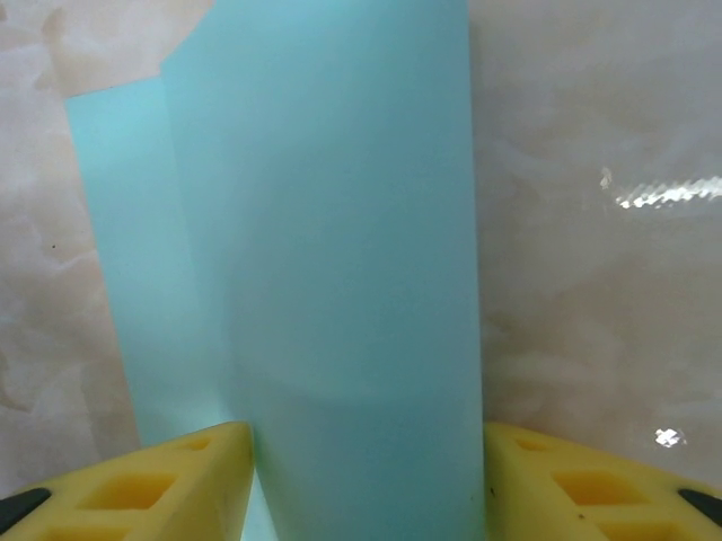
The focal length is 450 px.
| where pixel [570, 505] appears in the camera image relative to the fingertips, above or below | Below. |
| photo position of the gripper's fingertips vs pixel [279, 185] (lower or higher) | Lower. |
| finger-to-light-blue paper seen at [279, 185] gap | 0.056 meters. |
